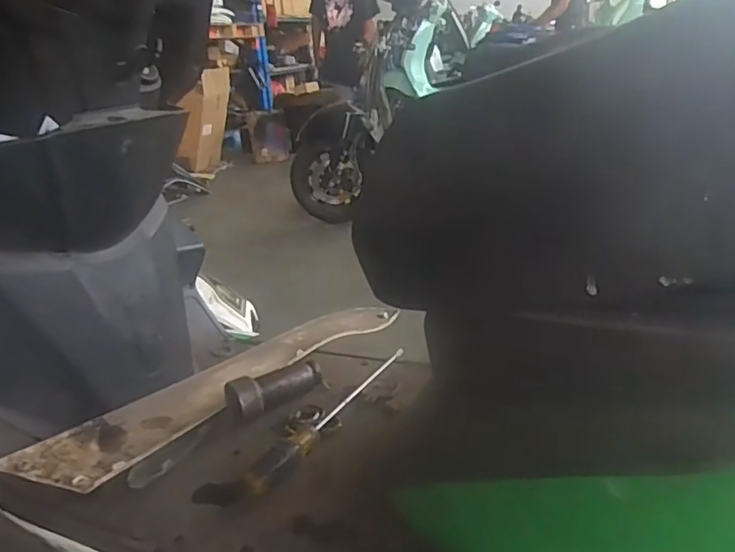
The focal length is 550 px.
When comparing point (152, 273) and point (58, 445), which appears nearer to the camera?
point (58, 445)

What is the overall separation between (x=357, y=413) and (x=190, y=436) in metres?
0.21

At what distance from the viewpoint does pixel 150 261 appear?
0.76 meters

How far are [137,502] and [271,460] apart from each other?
0.16m

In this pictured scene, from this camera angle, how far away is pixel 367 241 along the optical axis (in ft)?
1.43

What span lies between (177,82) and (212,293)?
1089 mm

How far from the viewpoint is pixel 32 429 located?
0.70 meters

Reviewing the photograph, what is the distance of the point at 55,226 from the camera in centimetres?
63.4

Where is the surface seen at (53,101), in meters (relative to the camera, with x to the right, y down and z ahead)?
(-0.343, -0.190, 0.596)

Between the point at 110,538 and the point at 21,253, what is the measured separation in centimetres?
34.1

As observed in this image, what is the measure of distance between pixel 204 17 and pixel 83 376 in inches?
19.62

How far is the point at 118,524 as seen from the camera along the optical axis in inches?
23.12

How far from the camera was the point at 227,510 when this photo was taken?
1.879 ft

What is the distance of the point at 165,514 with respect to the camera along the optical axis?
0.59 m

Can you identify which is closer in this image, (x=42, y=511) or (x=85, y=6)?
(x=85, y=6)

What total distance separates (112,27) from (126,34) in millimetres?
14

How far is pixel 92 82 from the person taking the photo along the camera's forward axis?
577mm

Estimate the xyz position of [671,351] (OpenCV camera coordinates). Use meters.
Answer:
(0.165, 0.041, 0.297)

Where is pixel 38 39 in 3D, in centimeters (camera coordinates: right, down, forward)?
(-33.5, -24.1, 55.7)

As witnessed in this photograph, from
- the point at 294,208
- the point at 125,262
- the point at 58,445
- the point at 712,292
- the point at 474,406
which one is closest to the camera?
the point at 712,292

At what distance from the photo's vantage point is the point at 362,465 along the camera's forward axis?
59.9cm

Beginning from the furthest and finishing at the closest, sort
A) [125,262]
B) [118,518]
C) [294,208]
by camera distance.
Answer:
[294,208] → [125,262] → [118,518]
